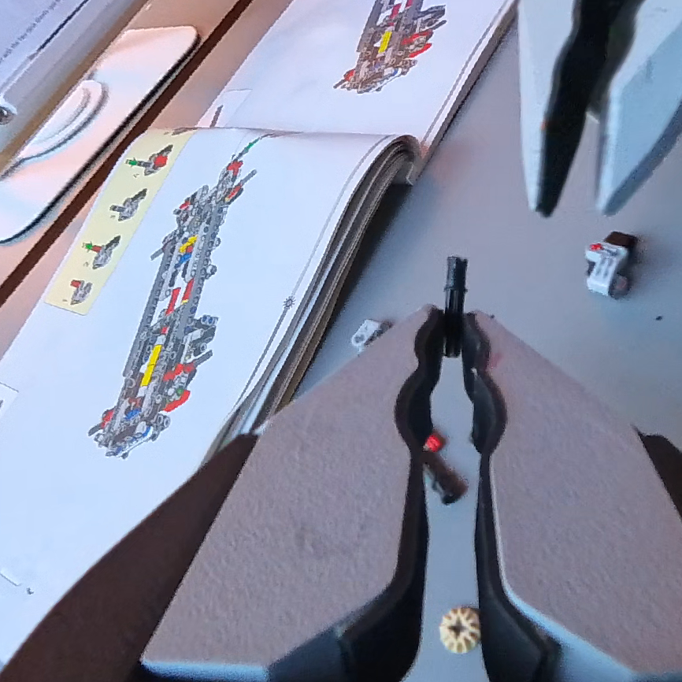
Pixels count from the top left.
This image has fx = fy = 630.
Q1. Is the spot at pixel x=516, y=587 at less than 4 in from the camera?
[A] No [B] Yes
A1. [B] Yes

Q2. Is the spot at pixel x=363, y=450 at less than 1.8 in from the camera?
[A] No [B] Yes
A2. [A] No

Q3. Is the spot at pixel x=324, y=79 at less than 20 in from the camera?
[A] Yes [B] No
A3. [A] Yes

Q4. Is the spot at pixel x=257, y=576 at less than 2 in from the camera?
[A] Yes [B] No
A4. [B] No

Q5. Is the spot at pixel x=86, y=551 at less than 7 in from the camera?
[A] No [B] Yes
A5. [A] No

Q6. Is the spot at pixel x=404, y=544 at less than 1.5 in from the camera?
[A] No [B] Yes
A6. [A] No

